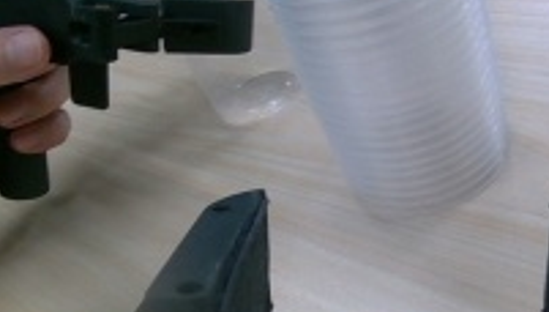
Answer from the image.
[request] Looking at this photo, what's the depth of the surface at (107, 244)?
A) 14.7 cm
B) 28.8 cm
C) 56.5 cm
D) 110.9 cm
[reply] B
[request] Tell me the distance from the viewpoint to the surface at (178, 266).
A) 4.1 cm
B) 2.1 cm
C) 7.9 cm
[reply] C
[request] What's the difference between how far the surface at (233, 75) is and how far the surface at (479, 45) is from the camera?
A) 20.6 cm
B) 36.0 cm
C) 11.8 cm
[reply] C
[request] Tell me the distance between the camera and the surface at (356, 198).
A) 16.8 cm
B) 24.2 cm
[reply] B
[request] Tell me how far into the scene the surface at (241, 75) sits, measured from the camera.
A) 48.2 cm
B) 31.2 cm
[reply] B
[request] Say the depth of the surface at (88, 269).
A) 17.7 cm
B) 27.9 cm
C) 11.3 cm
[reply] B
[request] How much distance lies between the surface at (479, 45) and the surface at (88, 269), point to point?
A) 19.5 cm
B) 11.0 cm
C) 34.4 cm
[reply] A
[request] What is the distance between the surface at (356, 198) and the surface at (241, 75), measured point to point?
A) 10.4 cm
B) 20.4 cm
C) 40.2 cm
D) 79.2 cm
[reply] A
